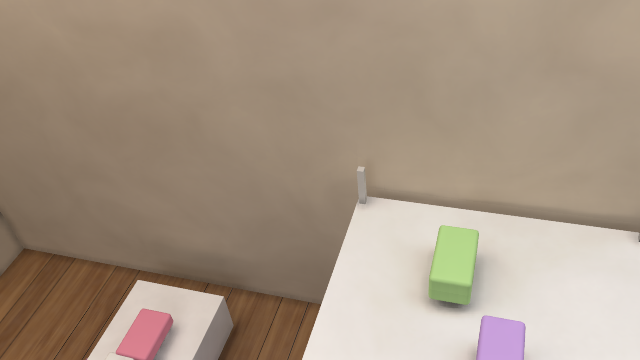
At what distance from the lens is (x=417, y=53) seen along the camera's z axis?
5.746 ft

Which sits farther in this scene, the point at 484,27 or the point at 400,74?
the point at 400,74

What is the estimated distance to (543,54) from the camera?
1641mm

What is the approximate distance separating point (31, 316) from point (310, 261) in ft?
4.676

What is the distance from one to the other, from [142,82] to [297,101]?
0.590 m

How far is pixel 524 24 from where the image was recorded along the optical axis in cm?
160.0

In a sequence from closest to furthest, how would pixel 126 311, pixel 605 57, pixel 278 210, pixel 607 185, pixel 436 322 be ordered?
pixel 605 57 → pixel 436 322 → pixel 607 185 → pixel 278 210 → pixel 126 311

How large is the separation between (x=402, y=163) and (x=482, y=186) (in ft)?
0.917

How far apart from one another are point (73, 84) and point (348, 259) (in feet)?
4.083

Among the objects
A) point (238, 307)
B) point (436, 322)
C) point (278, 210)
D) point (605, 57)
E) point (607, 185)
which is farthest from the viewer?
point (238, 307)

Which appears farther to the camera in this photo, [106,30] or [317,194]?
[317,194]

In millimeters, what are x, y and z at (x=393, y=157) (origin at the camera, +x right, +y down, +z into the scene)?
(252, -77, 2047)

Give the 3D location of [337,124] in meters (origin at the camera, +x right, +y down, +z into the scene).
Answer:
(0.059, -0.188, 2.020)

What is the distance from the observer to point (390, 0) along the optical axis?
166.4 cm

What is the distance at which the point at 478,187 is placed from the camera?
2027 mm

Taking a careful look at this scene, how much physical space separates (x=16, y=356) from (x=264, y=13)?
6.598 feet

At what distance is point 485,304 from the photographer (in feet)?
5.742

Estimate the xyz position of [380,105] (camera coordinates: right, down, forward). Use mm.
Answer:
(194, -239, 1915)

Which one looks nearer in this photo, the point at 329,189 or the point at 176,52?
the point at 176,52

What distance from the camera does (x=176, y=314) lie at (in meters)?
2.543

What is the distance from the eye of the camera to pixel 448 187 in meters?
2.066

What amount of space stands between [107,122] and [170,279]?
96.0 cm

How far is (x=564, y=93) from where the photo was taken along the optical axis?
1.701m
